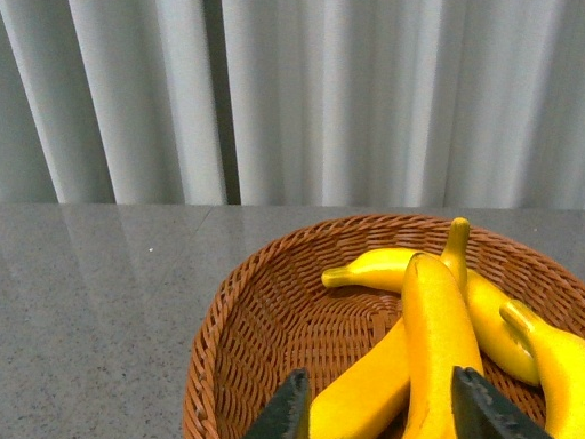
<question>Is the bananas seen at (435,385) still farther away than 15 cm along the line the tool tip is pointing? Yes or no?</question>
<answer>No</answer>
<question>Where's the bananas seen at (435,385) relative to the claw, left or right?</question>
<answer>Right</answer>
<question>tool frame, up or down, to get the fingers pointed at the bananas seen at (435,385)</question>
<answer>Down</answer>
